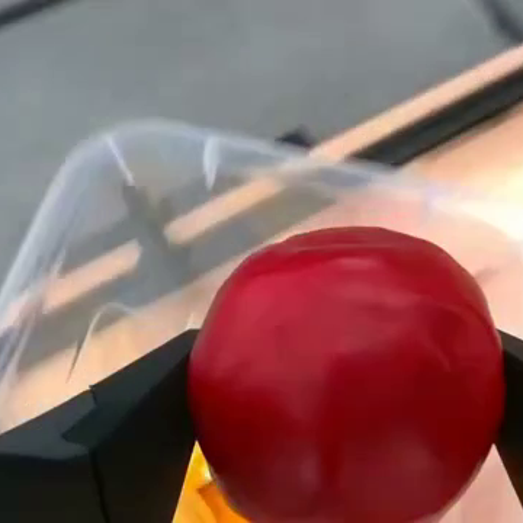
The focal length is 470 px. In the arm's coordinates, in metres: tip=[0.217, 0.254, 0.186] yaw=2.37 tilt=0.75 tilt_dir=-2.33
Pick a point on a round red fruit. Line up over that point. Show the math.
Round red fruit: at (345, 369)
Where the gripper would land: (344, 348)
Error right in the picture ≈ -0.003 m
Error up in the picture ≈ -0.011 m
Picture right, in the arm's axes = (cos(yaw), sin(yaw)) = (cos(2.37), sin(2.37)) = (-0.717, 0.697)
Picture up, in the arm's axes = (-sin(yaw), cos(yaw)) = (-0.697, -0.717)
Move = error right × picture right + error up × picture up = -0.003 × (-0.717, 0.697) + (-0.011) × (-0.697, -0.717) = (0.010, 0.006) m
New position = tip + move = (0.217, 0.254) + (0.010, 0.006) = (0.227, 0.260) m
Length of the move = √(0.010² + 0.006²) = 0.012 m
Already lined up (within 0.02 m)? 0.012 < 0.02, so yes
